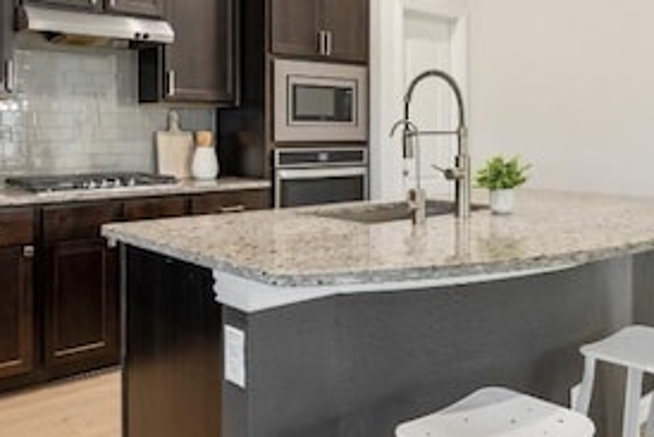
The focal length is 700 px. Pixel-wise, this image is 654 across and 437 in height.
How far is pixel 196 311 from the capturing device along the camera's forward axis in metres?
1.84

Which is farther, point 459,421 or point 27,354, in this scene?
point 27,354

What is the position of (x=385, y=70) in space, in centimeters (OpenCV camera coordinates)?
(39, -100, 461)

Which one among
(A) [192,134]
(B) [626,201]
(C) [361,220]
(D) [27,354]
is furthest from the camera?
(A) [192,134]

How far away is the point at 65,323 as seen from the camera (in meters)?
3.40

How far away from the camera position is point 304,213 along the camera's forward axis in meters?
2.35

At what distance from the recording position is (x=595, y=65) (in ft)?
14.1

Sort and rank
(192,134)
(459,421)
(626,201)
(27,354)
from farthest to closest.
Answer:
(192,134) > (27,354) > (626,201) > (459,421)

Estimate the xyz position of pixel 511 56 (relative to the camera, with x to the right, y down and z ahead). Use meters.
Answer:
(1.29, -1.14, 4.76)

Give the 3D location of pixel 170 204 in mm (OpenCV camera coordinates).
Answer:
(-800, -90, 3636)

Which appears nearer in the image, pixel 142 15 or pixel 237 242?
pixel 237 242

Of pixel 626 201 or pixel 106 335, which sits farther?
pixel 106 335

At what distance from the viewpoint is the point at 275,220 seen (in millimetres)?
2150

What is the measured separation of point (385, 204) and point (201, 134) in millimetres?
1984

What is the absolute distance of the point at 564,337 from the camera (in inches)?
87.1

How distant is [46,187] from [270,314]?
7.11 ft

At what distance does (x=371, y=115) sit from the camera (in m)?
4.67

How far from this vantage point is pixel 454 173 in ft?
7.43

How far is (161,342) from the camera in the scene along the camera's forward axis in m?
2.02

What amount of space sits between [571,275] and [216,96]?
103 inches

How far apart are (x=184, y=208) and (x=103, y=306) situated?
24.2 inches

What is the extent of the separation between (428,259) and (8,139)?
2944mm

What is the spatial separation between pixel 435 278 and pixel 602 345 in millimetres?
812
